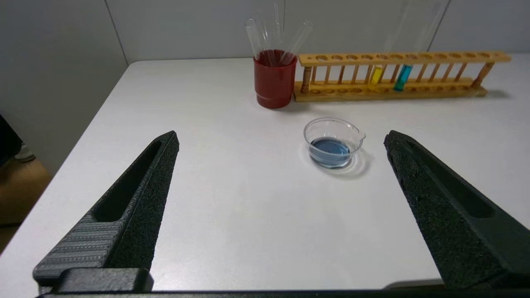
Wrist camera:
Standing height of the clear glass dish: 2.6 cm
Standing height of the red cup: 7.4 cm
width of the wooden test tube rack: 9.3 cm
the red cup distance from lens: 49.1 cm
